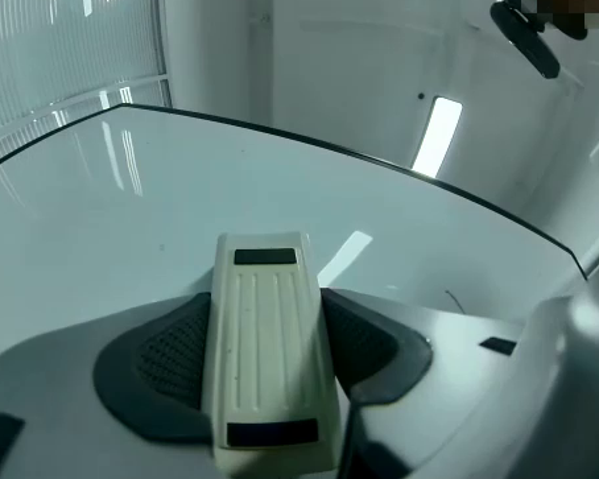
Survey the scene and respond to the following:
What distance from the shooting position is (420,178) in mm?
277

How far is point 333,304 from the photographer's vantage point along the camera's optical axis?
8.7 centimetres

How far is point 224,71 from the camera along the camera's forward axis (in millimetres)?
1130

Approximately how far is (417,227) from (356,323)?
0.163 m

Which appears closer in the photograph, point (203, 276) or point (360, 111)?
point (203, 276)

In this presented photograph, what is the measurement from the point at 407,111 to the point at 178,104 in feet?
5.898

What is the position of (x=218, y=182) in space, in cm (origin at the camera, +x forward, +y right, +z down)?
(17.2, -7.7, -5.3)

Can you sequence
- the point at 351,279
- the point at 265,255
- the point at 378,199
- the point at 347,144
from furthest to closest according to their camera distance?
the point at 347,144 → the point at 378,199 → the point at 351,279 → the point at 265,255

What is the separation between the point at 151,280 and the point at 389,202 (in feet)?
0.755

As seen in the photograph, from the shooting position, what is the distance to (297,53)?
1.237m

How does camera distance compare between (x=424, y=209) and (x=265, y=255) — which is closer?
(x=265, y=255)

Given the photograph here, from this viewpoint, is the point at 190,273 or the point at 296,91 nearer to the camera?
the point at 190,273

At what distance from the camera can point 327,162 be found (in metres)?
0.242

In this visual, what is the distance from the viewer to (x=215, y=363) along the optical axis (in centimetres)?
7.2

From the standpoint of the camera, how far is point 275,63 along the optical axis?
4.375 feet

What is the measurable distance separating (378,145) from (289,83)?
1.003 meters

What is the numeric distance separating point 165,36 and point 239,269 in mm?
1298

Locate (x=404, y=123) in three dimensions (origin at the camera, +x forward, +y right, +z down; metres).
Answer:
(1.498, 0.965, -0.960)

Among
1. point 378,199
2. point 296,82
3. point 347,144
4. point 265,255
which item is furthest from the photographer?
point 347,144

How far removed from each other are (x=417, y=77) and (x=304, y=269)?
6.372 feet

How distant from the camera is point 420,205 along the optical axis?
22.7 centimetres

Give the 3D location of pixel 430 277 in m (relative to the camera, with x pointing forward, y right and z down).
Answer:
(0.158, 0.108, 0.034)

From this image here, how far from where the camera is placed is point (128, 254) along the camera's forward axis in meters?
0.105
